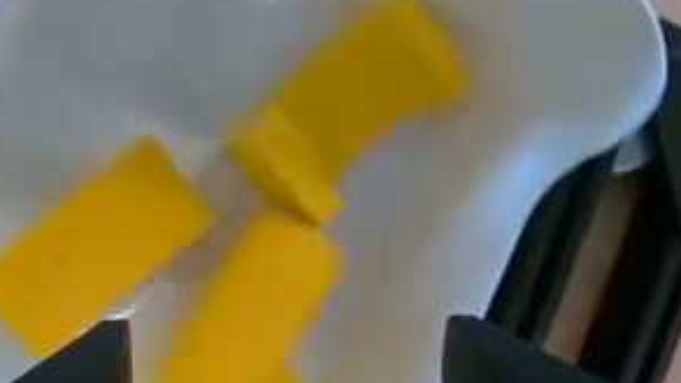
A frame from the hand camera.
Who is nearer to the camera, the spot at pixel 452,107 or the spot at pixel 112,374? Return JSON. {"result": "spot at pixel 112,374"}
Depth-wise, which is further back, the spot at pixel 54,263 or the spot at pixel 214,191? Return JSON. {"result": "spot at pixel 214,191"}
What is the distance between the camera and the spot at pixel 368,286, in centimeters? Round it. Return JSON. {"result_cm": 24}
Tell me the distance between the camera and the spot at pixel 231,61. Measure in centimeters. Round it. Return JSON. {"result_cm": 22}
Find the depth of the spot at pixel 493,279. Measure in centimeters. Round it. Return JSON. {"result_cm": 20}
